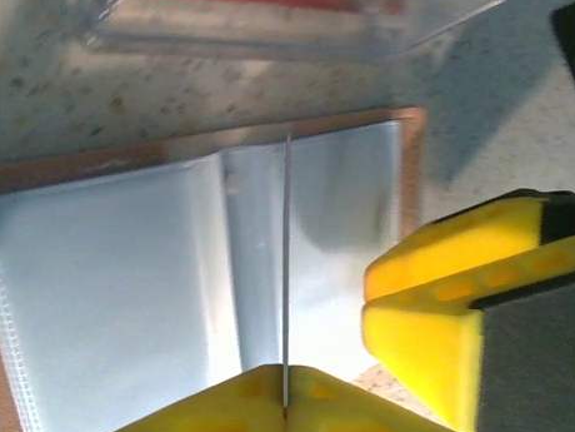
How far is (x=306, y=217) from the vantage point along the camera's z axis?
0.517ft

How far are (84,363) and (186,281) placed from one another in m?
0.03

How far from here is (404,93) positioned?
0.18 meters

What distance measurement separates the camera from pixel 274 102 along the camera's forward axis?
150mm

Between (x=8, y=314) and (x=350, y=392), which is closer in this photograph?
(x=350, y=392)

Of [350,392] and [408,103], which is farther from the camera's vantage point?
[408,103]

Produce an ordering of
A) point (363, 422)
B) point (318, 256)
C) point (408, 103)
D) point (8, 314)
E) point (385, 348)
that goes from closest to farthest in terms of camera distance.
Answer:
point (363, 422)
point (8, 314)
point (385, 348)
point (318, 256)
point (408, 103)

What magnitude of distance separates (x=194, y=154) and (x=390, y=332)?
0.07 metres

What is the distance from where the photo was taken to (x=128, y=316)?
0.423ft

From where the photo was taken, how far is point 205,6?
0.13 m

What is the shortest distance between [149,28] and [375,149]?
90mm

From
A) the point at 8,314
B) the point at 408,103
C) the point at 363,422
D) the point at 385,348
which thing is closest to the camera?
the point at 363,422

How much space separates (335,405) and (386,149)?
4.86 inches

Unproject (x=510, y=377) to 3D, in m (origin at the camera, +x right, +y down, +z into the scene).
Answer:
(0.053, 0.038, 0.115)

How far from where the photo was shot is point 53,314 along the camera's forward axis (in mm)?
120

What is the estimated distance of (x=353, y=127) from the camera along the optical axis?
0.560ft

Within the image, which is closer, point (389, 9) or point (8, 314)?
point (8, 314)

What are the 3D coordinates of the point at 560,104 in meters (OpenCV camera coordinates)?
(0.141, -0.057, 0.251)

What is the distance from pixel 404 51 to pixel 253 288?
0.10 metres

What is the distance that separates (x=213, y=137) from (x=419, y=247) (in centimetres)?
7.9

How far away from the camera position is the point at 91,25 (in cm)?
11.4

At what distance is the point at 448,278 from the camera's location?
0.444ft

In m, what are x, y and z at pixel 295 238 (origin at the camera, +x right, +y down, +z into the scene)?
(0.003, 0.007, 0.158)
